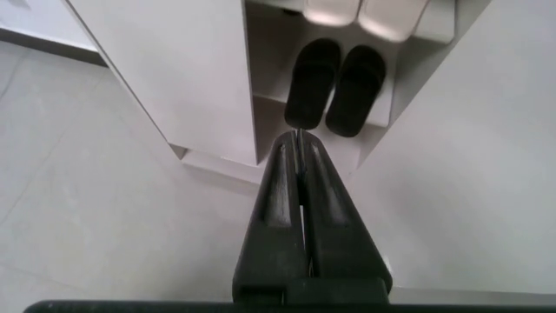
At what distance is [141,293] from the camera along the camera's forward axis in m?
0.692

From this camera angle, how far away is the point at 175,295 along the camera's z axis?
0.684 metres

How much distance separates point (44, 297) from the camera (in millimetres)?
687

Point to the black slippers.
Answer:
(314,83)
